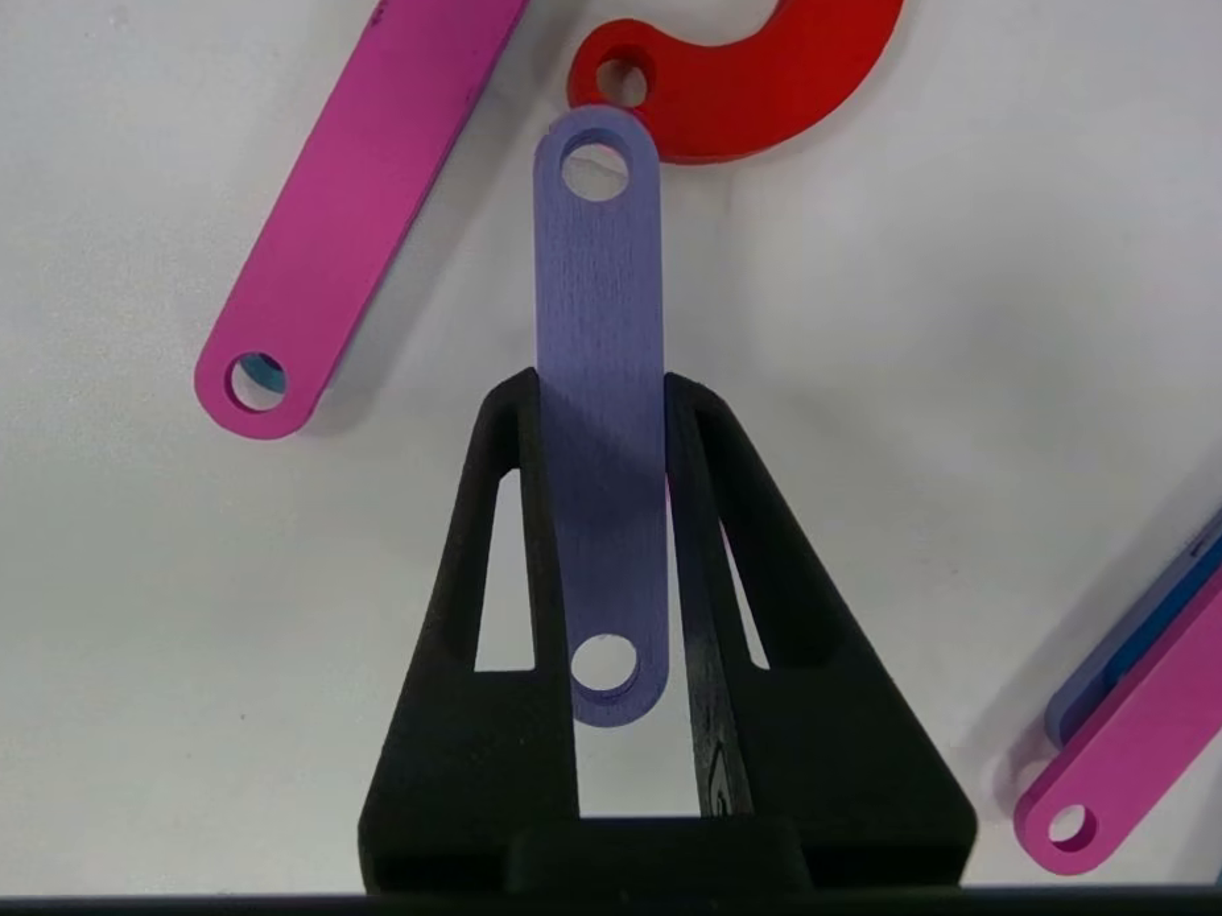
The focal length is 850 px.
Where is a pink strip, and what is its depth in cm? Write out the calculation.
Position in the image: (440, 27)
Endpoints: (301, 153), (415, 213)
Size in pixels = √((415 - 301)² + (213 - 153)²) = 129 px
Actual size ≈ 2.0 cm
Distance from the camera = focal length × actual size / size in pixels = 850 × 2.0 / 129 = 13.2 cm
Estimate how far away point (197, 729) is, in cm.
15.3
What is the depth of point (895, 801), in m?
0.068
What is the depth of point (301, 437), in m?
0.148
